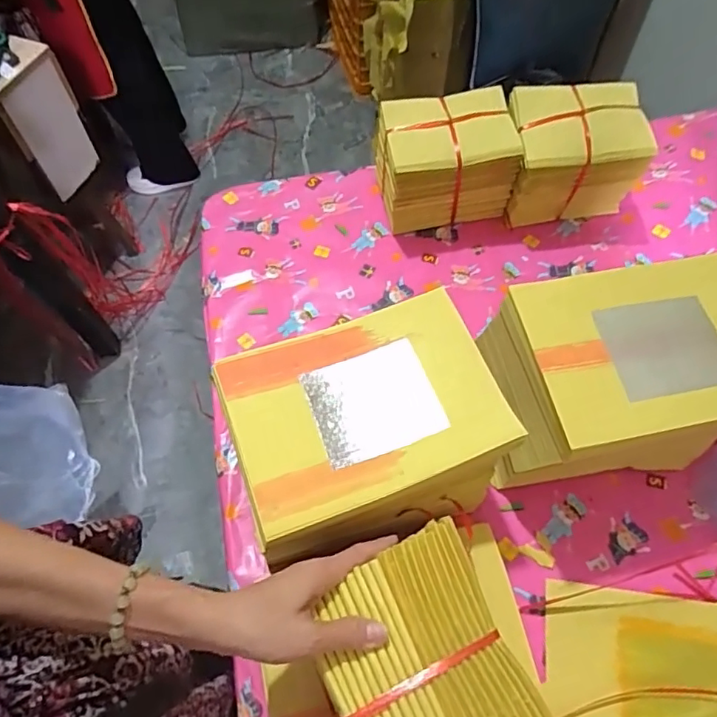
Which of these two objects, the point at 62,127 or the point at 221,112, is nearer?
the point at 62,127

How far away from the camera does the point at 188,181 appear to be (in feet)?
5.87

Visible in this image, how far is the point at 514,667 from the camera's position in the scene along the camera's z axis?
38.7 centimetres

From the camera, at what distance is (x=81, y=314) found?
142.0 cm

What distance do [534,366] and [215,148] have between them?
1.68m

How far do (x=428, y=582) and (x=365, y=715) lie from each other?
9.6 centimetres

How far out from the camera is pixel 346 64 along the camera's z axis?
191.9 centimetres

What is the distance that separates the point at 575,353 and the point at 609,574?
25.6 cm

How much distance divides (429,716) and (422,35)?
4.618 feet

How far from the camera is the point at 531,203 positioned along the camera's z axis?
0.73 meters

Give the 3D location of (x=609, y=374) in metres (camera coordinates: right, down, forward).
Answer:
(0.215, 0.014, 0.471)

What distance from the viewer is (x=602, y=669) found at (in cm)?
53.0

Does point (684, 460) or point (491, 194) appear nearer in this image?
point (684, 460)

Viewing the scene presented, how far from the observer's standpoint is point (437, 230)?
77.8 centimetres

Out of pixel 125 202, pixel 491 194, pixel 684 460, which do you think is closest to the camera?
pixel 684 460

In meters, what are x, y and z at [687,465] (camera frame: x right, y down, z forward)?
(0.366, 0.119, 0.613)

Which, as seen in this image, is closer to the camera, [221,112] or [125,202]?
[125,202]

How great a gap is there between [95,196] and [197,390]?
72.1cm

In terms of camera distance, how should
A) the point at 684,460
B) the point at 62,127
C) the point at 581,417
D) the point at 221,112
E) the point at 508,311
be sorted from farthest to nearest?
the point at 221,112 → the point at 62,127 → the point at 684,460 → the point at 508,311 → the point at 581,417

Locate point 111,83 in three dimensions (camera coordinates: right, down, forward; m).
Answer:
(-0.656, -0.728, 1.458)

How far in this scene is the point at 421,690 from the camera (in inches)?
15.05

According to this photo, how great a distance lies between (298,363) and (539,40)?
1.19m

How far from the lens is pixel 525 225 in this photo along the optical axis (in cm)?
77.4
